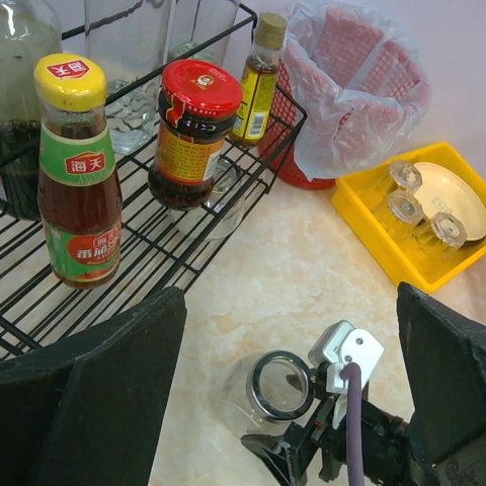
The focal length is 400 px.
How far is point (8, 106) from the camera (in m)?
0.252
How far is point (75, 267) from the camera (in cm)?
29.6
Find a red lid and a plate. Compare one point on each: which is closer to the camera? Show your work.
Red lid: pixel (208, 91), depth ≈ 31.7 cm
Plate: pixel (444, 192), depth ≈ 84.1 cm
Compare the depths: 31.7 < 84.1
Closer to the camera: red lid
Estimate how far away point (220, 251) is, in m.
0.573
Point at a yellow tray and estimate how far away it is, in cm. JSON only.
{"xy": [404, 263], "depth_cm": 61.5}
